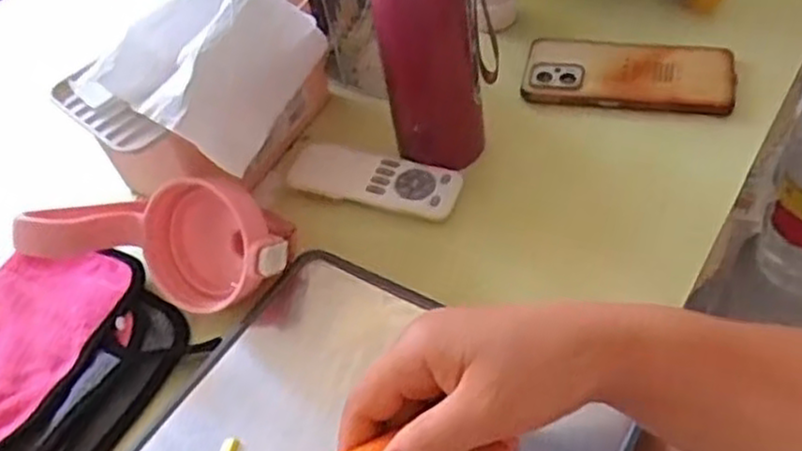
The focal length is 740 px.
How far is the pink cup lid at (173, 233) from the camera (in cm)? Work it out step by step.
Opposite edges: (23, 213), (254, 294)
True span ≈ 15.8 cm
Span in the image = √((254 - 23)² + (294 - 213)²) = 245 px
Depth = focal length × true span / span in the image = 740 × 15.8 / 245 = 47.7 cm
